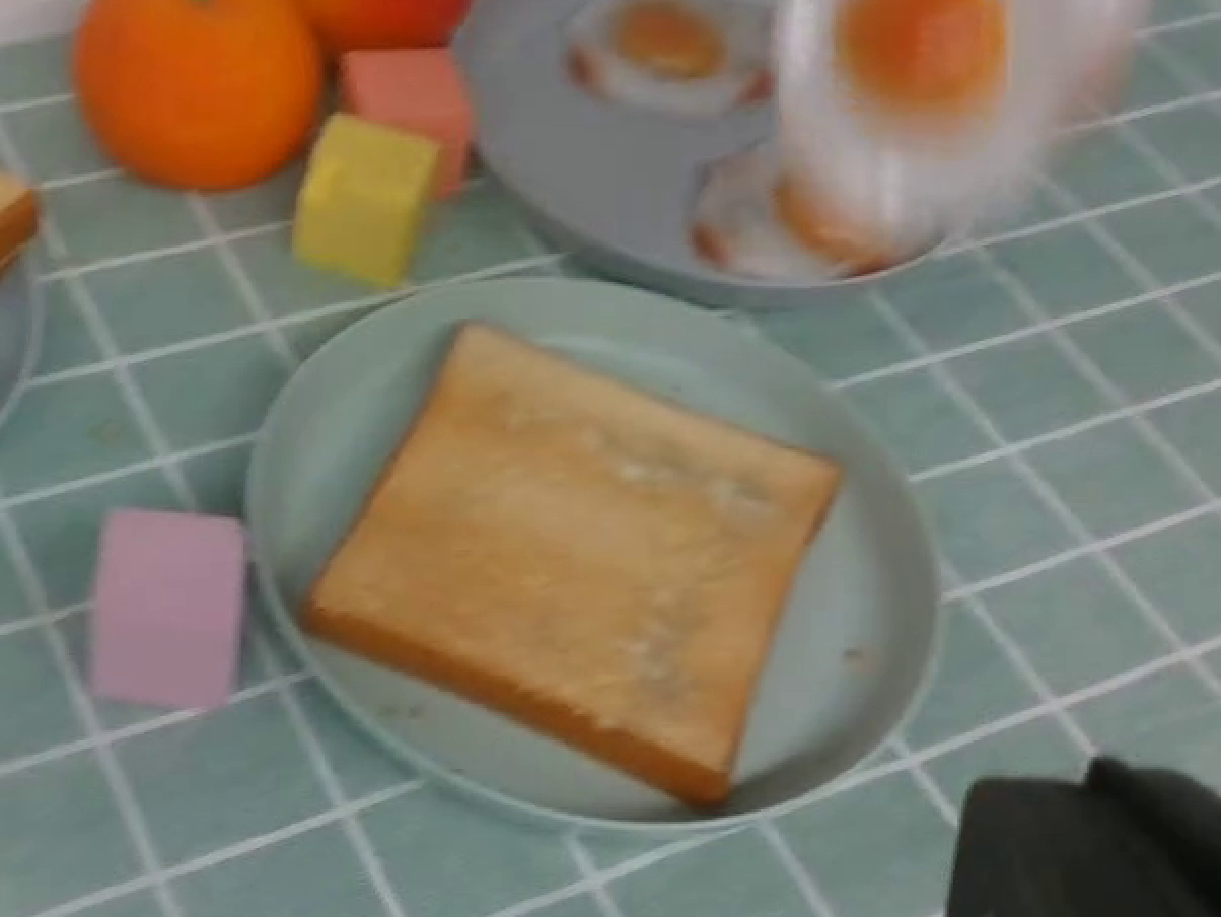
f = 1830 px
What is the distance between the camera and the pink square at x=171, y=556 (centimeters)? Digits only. 44.9
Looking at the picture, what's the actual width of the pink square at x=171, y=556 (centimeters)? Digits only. 3.7
